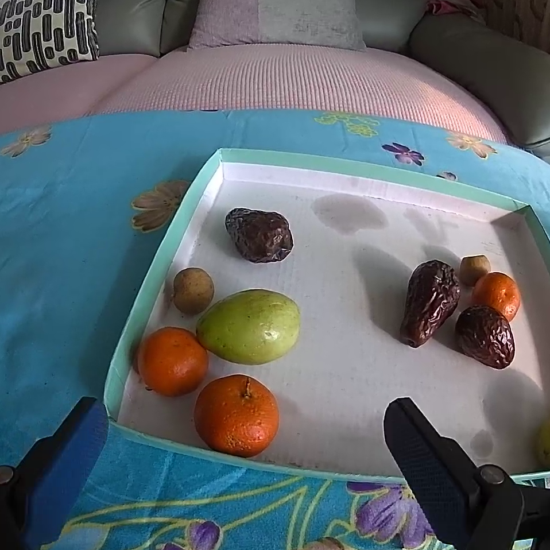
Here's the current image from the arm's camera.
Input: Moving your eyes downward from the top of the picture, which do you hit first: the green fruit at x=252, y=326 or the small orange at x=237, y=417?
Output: the green fruit
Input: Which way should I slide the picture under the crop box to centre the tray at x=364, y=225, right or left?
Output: left
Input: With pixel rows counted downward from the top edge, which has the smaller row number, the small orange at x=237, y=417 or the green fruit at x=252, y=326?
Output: the green fruit
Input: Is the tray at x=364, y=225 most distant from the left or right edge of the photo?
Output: left
